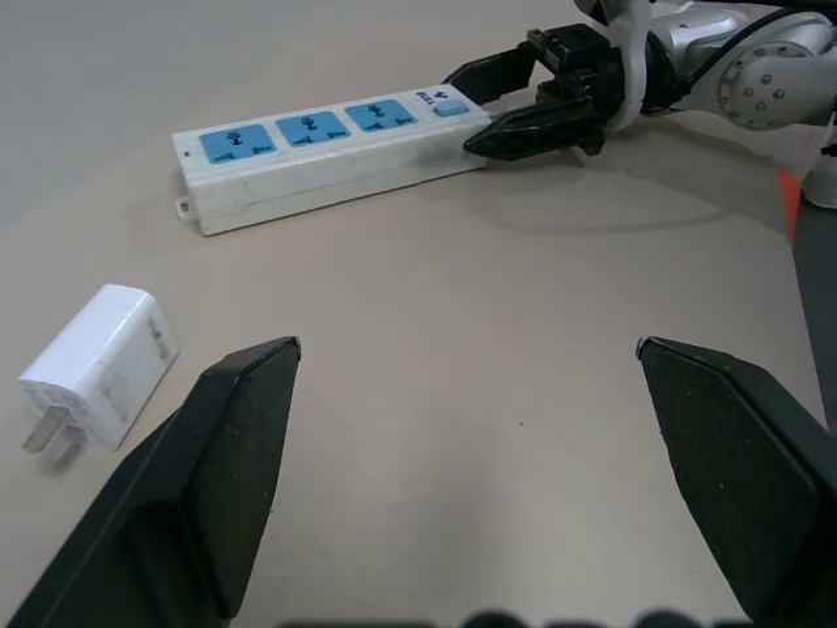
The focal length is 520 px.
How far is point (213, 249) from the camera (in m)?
0.264
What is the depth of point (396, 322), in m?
0.229
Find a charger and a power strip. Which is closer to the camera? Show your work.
Charger: pixel (97, 366), depth ≈ 16.3 cm
Power strip: pixel (327, 145), depth ≈ 27.0 cm
Depths: 16.3 < 27.0
Answer: charger
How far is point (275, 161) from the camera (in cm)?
25.9
